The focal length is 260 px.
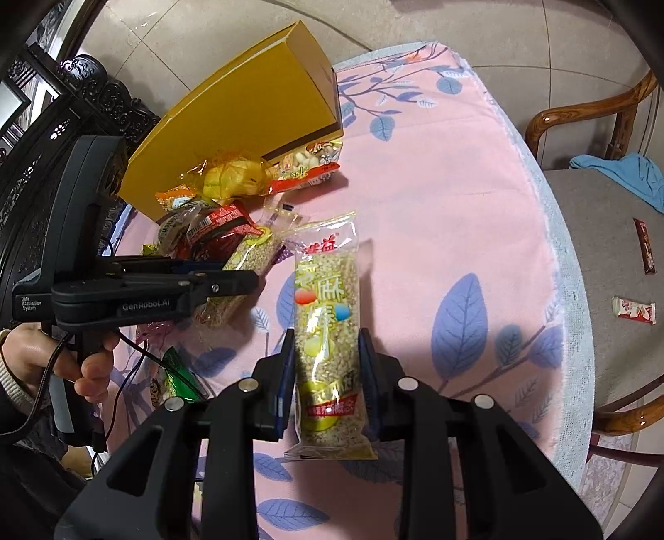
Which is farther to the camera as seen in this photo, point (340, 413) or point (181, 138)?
point (181, 138)

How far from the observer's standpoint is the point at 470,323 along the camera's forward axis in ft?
0.390

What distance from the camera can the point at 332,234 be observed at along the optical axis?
0.383 feet

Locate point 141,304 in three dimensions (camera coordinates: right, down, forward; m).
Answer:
(-0.093, 0.016, 0.100)

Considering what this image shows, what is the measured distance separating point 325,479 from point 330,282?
11.7 cm

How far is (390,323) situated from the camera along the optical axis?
0.140m

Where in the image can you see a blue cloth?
(622,173)

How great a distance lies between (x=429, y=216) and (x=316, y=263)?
0.304 feet

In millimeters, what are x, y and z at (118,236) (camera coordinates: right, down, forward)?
(-489, -82, 436)

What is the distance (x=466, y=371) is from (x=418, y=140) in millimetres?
182

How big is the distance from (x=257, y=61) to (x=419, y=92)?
17.6 centimetres

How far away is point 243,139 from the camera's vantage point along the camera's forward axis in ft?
0.763

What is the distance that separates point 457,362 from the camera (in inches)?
4.48

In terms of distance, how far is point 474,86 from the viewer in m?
0.190

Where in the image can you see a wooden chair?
[581,116]

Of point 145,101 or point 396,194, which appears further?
point 145,101

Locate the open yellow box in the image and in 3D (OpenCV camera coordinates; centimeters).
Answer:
(249, 104), at (-7.6, -15.8, 19.6)

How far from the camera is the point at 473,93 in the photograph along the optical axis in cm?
18.6

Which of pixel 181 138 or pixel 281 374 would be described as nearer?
pixel 281 374

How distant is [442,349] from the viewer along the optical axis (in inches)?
4.75
